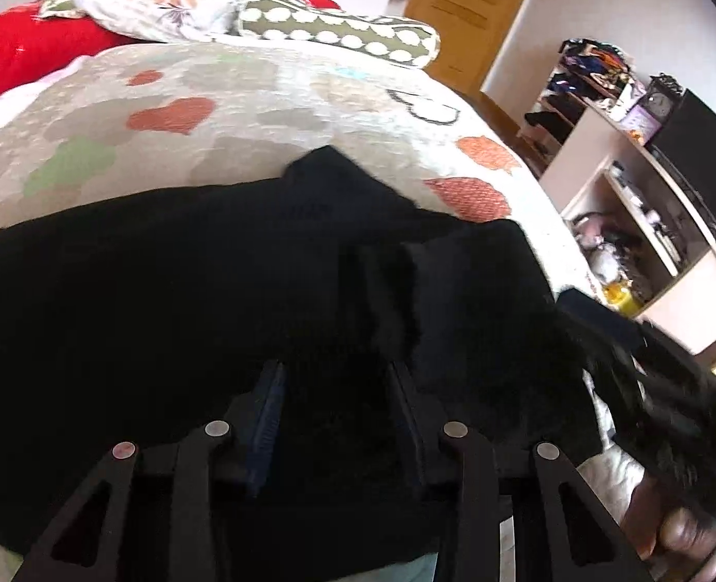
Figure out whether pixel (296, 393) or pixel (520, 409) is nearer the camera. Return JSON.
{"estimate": "pixel (296, 393)"}

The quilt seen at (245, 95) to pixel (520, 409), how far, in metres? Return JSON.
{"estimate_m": 0.373}

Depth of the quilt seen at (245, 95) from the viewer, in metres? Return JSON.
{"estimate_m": 0.286}

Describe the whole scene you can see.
I am looking over a bed with a pale, patterned cover, and a large piece of black cloth is spread out below my gripper's fingers. Pillows and red fabric are at the far end of the bed, with a wooden door behind. On the right are a dark screen and pale shelves filled with assorted items, and part of another dark gripper with a hand near it is at the edge of the view.

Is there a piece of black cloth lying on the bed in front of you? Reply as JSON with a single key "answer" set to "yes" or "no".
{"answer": "yes"}

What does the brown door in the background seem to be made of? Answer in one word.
Wood

